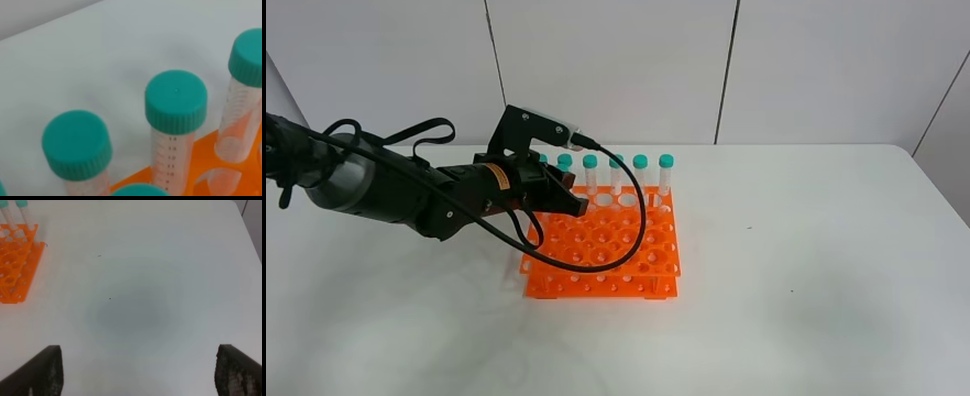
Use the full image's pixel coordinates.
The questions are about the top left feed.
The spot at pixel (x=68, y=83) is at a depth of 30.5 cm.
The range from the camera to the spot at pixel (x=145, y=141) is 27.6 cm.
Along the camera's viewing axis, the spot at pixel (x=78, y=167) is 12.3 cm out.
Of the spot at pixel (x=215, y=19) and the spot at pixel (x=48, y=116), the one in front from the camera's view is the spot at pixel (x=48, y=116).
